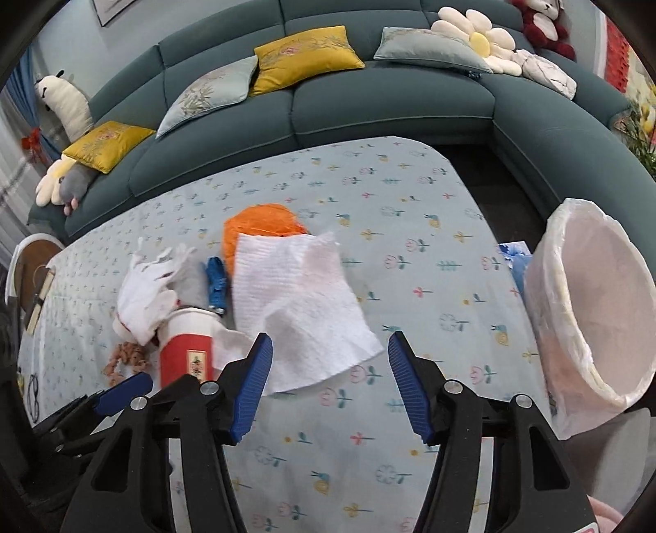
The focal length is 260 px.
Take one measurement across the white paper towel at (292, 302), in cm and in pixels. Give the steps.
True span ≈ 10.0 cm
Edge pixels: (236, 327), (345, 280)
Span in pixels = sqrt((345 - 236)^2 + (327 - 280)^2) = 119 px
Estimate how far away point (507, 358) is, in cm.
16.6
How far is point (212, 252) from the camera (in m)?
0.291
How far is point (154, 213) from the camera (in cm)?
38.0
